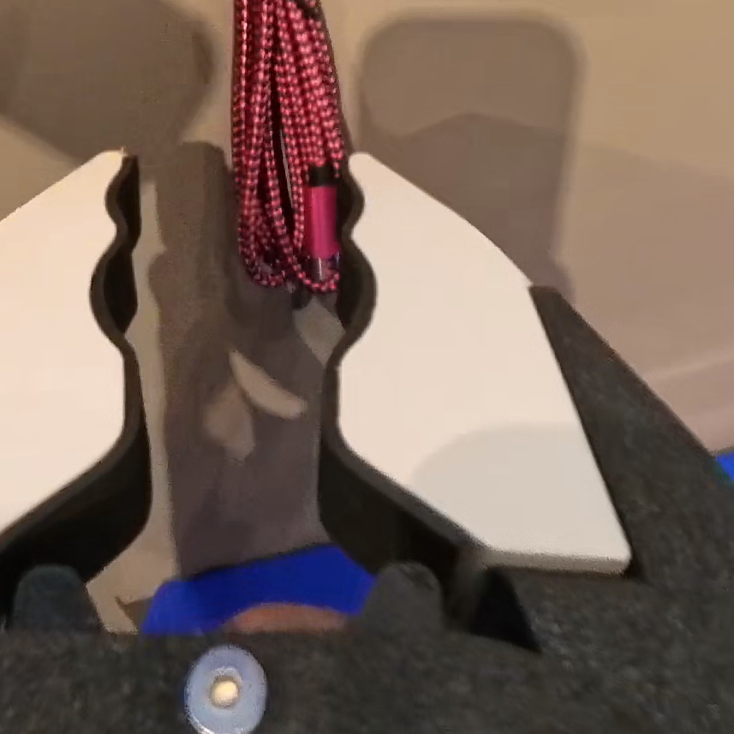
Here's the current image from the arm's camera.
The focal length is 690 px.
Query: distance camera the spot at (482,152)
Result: 16.5 cm.
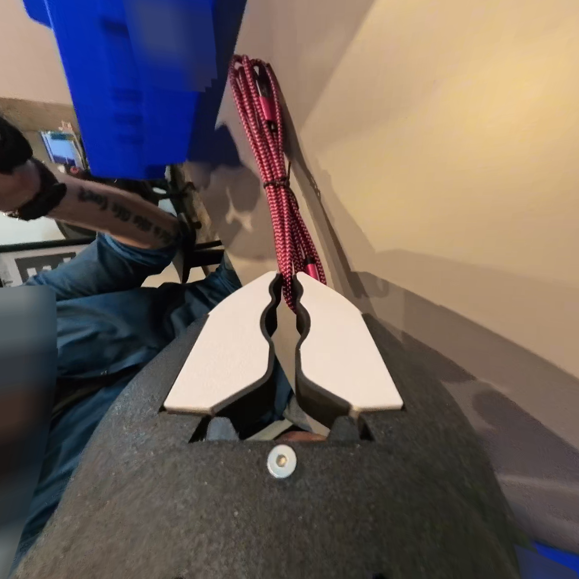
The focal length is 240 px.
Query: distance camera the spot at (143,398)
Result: 6.5 cm.
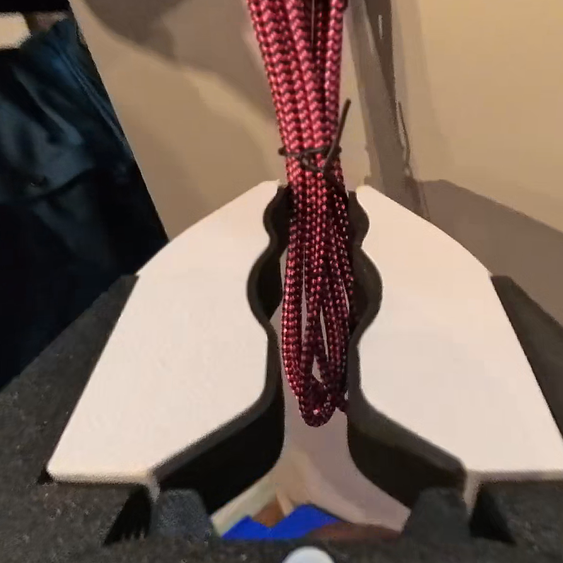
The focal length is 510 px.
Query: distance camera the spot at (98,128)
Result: 51.7 cm.
